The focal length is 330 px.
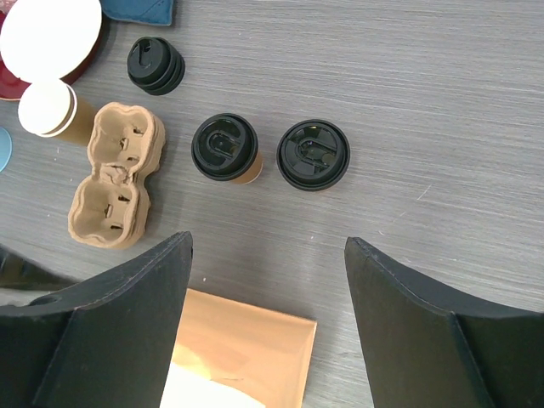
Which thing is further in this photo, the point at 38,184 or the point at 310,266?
the point at 38,184

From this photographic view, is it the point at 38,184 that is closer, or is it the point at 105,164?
the point at 105,164

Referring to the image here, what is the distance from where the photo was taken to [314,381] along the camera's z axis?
0.447 meters

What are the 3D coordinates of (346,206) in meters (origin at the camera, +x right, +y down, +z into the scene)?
(0.105, 0.004, 0.477)

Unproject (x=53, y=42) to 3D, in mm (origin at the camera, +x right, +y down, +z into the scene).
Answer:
(-415, -304, 620)

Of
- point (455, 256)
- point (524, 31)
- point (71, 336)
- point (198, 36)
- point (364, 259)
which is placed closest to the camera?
point (71, 336)

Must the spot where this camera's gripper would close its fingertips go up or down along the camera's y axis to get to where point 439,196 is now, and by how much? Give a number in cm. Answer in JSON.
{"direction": "up", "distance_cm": 2.7}

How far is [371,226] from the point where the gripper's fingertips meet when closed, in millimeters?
346

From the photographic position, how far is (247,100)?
1.762ft

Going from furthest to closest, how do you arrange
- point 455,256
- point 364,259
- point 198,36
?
1. point 198,36
2. point 455,256
3. point 364,259

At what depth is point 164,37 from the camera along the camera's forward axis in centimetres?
59.1

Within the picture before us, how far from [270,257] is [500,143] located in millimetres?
353

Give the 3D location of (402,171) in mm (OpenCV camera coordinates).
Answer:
(182, -46, 469)

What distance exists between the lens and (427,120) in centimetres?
47.3

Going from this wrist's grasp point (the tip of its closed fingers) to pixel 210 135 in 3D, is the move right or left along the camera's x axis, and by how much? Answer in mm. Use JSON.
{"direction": "left", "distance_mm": 77}

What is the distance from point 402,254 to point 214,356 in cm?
29.7

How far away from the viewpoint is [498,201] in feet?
1.432

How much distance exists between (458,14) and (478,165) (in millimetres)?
233

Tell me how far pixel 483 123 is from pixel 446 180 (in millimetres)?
95

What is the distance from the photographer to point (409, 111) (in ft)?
1.578

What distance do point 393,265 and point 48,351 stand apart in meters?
0.091

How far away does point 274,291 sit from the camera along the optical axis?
47.8 centimetres

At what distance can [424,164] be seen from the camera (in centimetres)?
46.4

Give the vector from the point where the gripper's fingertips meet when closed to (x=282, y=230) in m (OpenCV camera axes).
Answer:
(0.016, 0.022, 0.341)

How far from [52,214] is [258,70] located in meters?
0.436

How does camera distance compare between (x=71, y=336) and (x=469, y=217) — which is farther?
(x=469, y=217)

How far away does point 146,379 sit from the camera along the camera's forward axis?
99 millimetres
